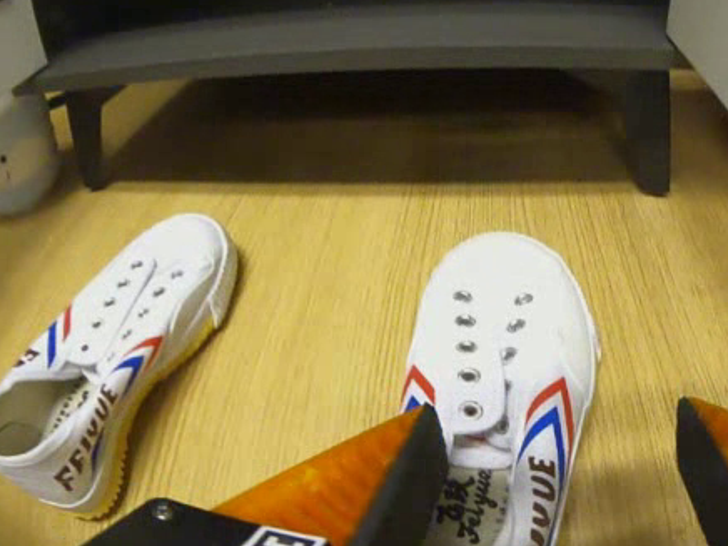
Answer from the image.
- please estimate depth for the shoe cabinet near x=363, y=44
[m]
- 0.281 meters.
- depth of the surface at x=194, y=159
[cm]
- 44.9 centimeters.
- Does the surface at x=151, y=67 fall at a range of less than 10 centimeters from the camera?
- No.
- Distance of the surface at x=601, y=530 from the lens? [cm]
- 19.0 centimeters.
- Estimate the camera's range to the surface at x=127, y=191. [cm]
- 43.1 centimeters.
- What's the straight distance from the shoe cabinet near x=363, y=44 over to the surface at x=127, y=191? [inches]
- 10.5 inches.
